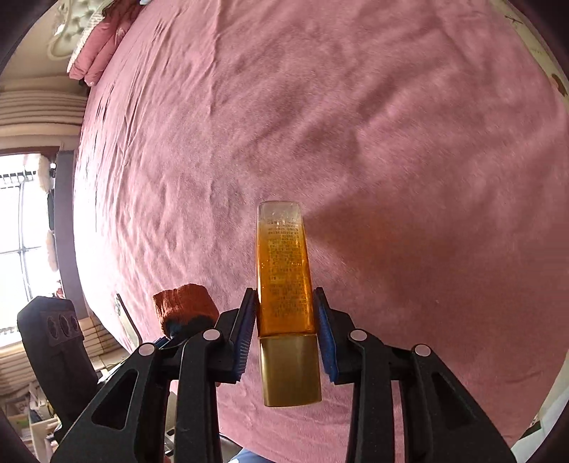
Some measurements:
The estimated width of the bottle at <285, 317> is 26 mm.
